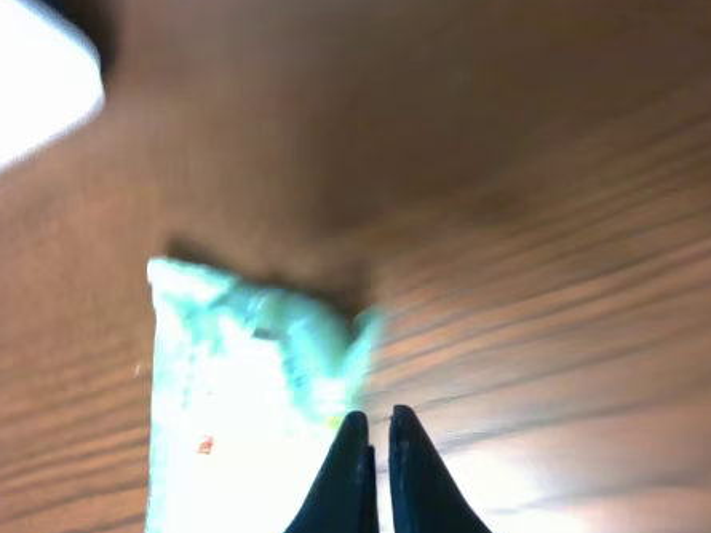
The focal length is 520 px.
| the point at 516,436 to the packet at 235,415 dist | 8.5 centimetres |
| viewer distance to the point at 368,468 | 7.5 centimetres |
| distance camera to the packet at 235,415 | 16.1 centimetres |
